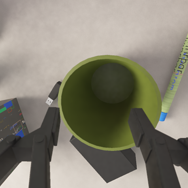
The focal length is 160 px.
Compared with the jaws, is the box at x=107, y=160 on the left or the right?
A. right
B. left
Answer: A
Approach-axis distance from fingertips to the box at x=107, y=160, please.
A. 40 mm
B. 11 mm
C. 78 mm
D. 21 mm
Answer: A
